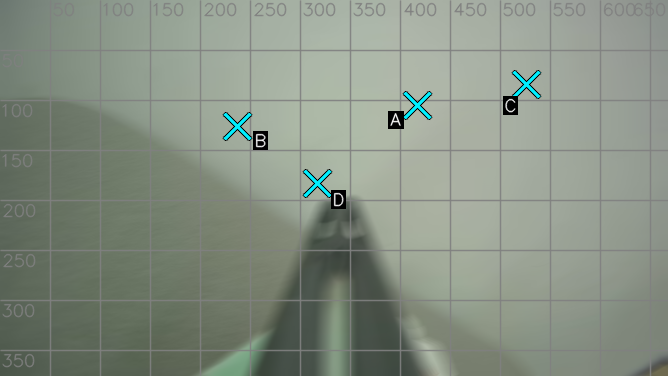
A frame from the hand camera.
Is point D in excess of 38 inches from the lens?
no
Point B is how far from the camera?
around 19.3 inches
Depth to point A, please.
around 19.4 inches
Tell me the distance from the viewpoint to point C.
around 18.9 inches
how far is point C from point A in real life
around 8.5 inches
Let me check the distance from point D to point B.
around 7.6 inches
